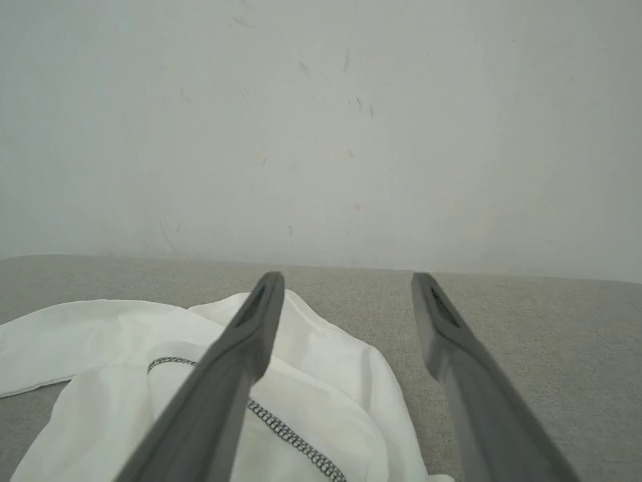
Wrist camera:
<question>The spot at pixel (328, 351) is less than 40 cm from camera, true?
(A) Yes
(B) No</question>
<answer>(A) Yes</answer>
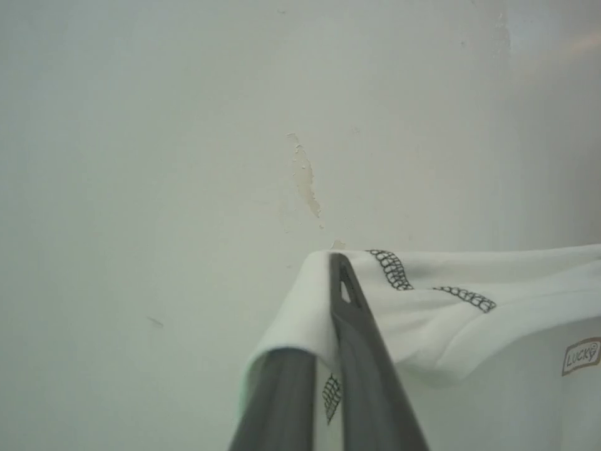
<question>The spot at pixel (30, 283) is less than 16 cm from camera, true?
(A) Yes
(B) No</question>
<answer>(B) No</answer>
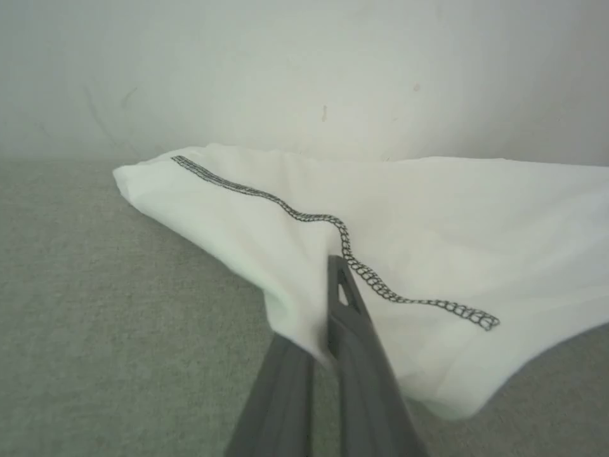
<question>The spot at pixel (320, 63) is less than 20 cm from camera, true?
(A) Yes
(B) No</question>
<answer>(B) No</answer>
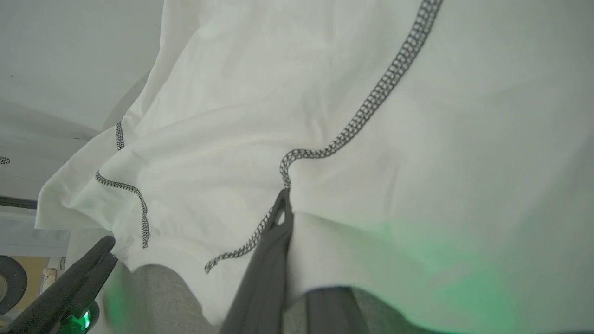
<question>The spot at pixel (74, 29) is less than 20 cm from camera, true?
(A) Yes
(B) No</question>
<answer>(B) No</answer>
